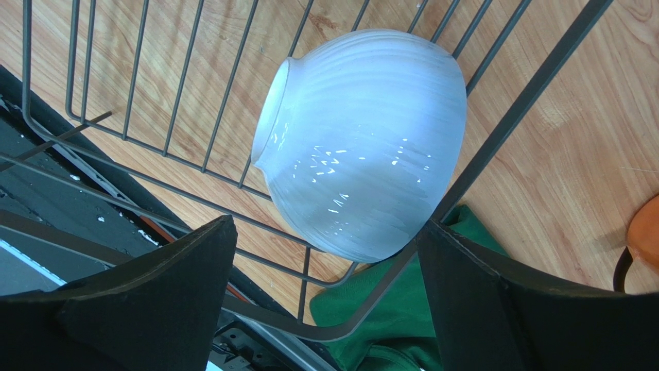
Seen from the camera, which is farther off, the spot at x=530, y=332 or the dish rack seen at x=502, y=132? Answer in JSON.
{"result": "dish rack seen at x=502, y=132"}
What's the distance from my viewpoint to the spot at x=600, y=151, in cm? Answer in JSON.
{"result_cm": 24.8}
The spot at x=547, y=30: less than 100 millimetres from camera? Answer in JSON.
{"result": false}
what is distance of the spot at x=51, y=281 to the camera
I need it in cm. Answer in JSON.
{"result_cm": 34.3}
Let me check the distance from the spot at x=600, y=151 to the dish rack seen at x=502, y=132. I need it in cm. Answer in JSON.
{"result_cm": 17.8}
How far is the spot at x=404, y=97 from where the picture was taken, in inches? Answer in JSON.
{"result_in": 4.9}
